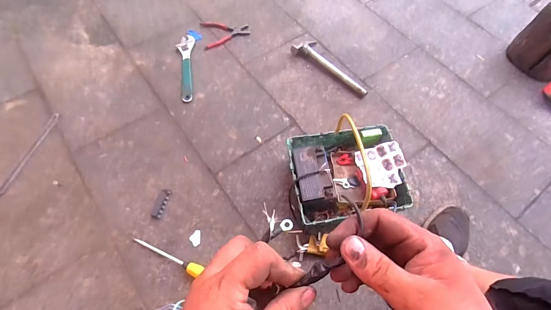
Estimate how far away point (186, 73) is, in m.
0.999
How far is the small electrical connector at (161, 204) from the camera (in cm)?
78.7
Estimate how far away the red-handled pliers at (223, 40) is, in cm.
110.0
